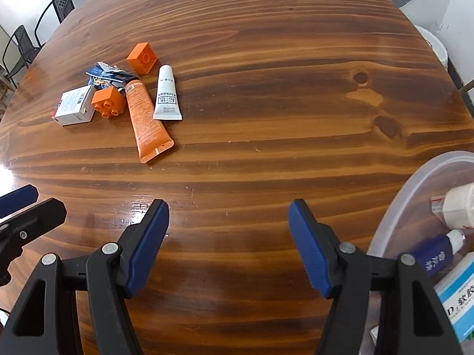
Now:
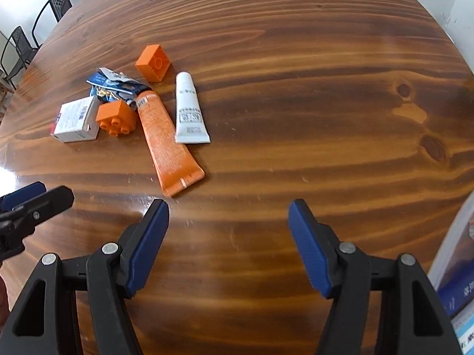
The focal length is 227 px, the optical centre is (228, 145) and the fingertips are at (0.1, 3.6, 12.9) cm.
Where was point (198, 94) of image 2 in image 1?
[176, 82]
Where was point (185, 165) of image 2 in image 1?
[159, 137]
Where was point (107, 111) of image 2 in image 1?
[101, 95]
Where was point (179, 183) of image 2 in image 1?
[153, 151]
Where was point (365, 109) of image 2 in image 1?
[319, 93]
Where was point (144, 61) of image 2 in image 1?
[134, 56]
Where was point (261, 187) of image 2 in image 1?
[219, 155]
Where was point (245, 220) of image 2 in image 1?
[205, 181]
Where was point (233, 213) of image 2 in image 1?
[196, 176]
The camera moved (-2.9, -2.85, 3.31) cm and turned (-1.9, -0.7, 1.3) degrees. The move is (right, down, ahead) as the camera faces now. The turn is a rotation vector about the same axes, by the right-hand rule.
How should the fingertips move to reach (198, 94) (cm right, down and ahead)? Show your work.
Same point in image 1: (176, 82)
Lens distortion: too large to triangulate
Depth by eye ≈ 21.7 cm
Right of the camera = (x - centre x) · depth / focal length = (198 - 228) · 21.7 / 227 = -2.9 cm
Down from the camera = (y - centre y) · depth / focal length = (94 - 145) · 21.7 / 227 = -4.9 cm
Offset = (right, down, depth) - fingertips = (-2.9, -4.9, 21.7) - (0.1, 3.6, 12.9) = (-3.0, -8.5, 8.8) cm
Between the fingers? no
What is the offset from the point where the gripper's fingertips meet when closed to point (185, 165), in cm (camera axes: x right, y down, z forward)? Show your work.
Same point in image 1: (159, 137)
Lens distortion: small
Corrected for the turn = (159, 137) rotated by (1.9, 0.7, -1.3) degrees = (162, 131)
Parallax in y = 131 - 165 = -34 px
Pixels from centre = 131 - 145 = -14 px
Depth = (focal length · move down - pixels from centre · move ahead) / parallax = (227 · (-2.85) - (-14) · 3.31) / (-34) = (-646.95 - (-46.34)) / (-34) = -600.61 / (-34) = 17.7 cm
Right of the camera = (x - centre x) · depth / focal length = (185 - 228) · 17.7 / 227 = -3.4 cm
Down from the camera = (y - centre y) · depth / focal length = (165 - 145) · 17.7 / 227 = 1.6 cm
Offset = (right, down, depth) - fingertips = (-3.4, 1.6, 17.7) - (0.1, 3.6, 12.9) = (-3.5, -2.0, 4.8) cm
Between the fingers? no
